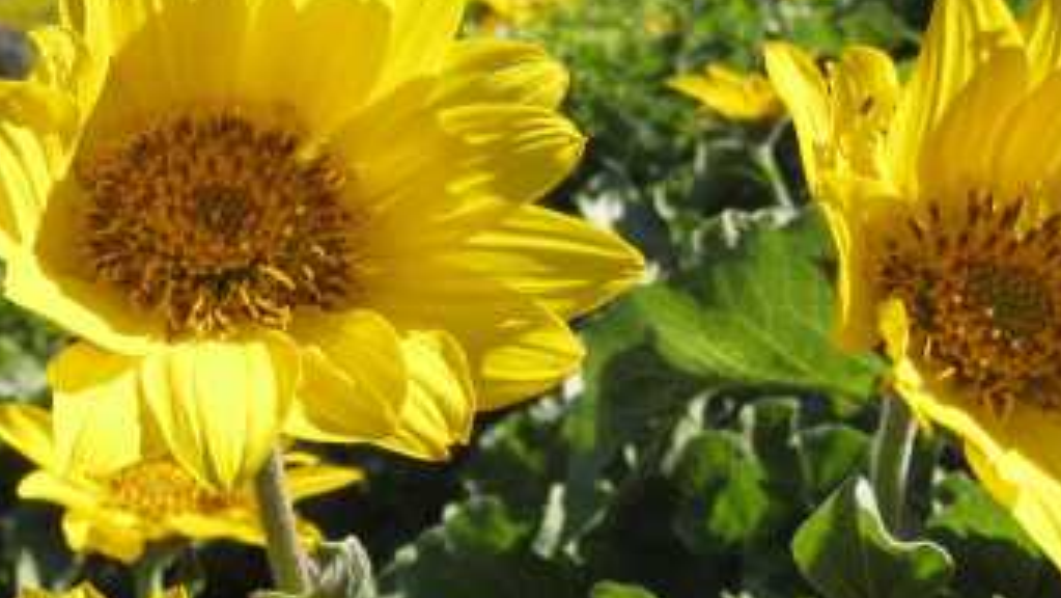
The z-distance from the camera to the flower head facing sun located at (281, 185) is 233 millimetres.
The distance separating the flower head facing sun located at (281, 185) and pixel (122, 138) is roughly 18 millimetres.
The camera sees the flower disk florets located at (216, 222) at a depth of 229 millimetres.
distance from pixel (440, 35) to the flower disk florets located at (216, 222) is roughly 32 millimetres
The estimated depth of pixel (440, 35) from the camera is 233 millimetres.
